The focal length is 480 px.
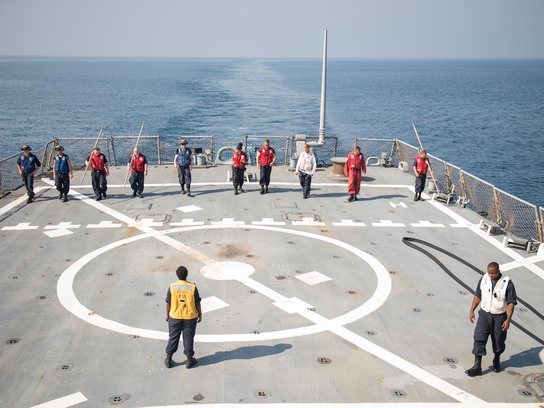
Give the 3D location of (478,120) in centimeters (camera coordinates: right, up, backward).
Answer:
(3043, 1237, -7148)

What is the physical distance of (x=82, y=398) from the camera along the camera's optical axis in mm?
6905

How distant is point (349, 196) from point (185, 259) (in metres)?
7.87

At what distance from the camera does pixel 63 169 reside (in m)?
16.0

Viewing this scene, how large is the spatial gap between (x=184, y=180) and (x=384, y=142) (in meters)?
38.0

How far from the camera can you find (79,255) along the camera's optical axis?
12.0 m

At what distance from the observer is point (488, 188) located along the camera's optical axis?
16949 millimetres

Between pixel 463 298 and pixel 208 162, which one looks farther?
pixel 208 162

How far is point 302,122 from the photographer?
60.7 meters

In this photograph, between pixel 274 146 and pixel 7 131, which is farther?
pixel 7 131

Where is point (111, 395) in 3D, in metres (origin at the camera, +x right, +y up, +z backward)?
(-2.33, -2.78, -7.02)

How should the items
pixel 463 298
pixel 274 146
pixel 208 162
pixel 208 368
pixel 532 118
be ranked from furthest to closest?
pixel 532 118 > pixel 274 146 > pixel 208 162 > pixel 463 298 > pixel 208 368

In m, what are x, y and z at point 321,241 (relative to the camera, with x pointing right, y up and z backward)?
(1.36, -1.03, -13.29)

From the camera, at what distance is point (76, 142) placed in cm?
4802

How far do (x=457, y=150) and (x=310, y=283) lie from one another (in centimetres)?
4552

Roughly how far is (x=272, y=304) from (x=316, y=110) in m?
64.4

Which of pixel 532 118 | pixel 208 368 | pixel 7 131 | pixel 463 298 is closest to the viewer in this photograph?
pixel 208 368

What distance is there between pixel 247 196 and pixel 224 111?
170 ft

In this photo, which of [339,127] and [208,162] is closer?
[208,162]

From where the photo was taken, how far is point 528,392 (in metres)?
7.24

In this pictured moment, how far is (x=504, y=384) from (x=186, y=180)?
490 inches

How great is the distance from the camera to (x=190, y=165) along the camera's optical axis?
1716cm

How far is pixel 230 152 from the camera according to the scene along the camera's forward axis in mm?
40675
